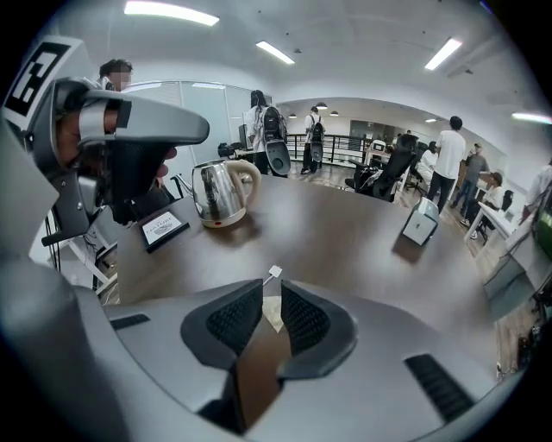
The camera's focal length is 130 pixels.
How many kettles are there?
Just one.
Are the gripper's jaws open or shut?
The jaws are slightly open, with a gap between them.
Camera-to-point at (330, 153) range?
12.7 feet
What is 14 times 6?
14 times 6 is 84.
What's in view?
A gripper, a brown table with a kettle, a small box and a dark flat item on it, and people, chairs and desks behind.
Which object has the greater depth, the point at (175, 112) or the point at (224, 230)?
The point at (224, 230)
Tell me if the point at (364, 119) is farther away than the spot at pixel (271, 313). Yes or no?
Yes
